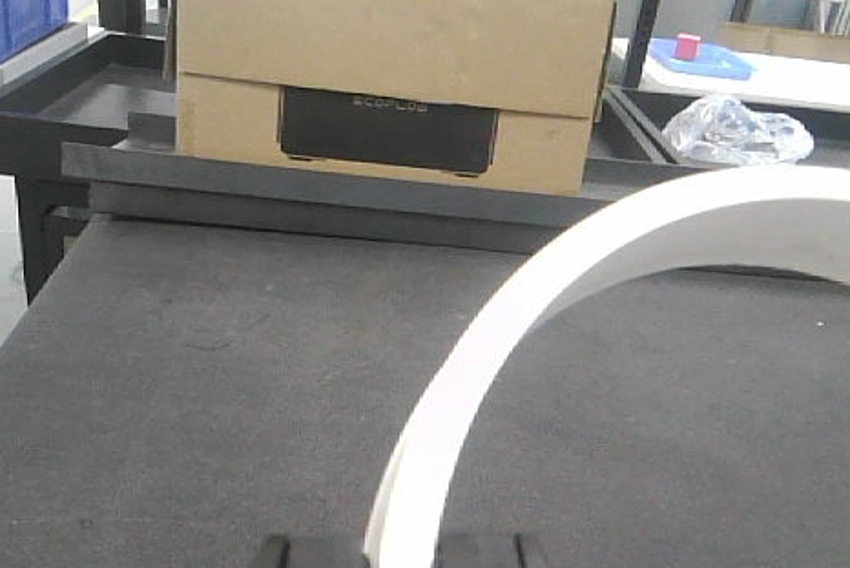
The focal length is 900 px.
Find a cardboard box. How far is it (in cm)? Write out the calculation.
Position in the image: (321, 66)
Edges: (177, 48), (597, 98)
Size in pixels = √((597 − 177)² + (98 − 48)²) = 423 px
True size ≈ 46.1 cm
Distance from the camera = focal length × true size / size in pixels = 900 × 46.1 / 423 = 98.1 cm
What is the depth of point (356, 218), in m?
1.040
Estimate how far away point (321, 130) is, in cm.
101.4
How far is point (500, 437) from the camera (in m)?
0.735
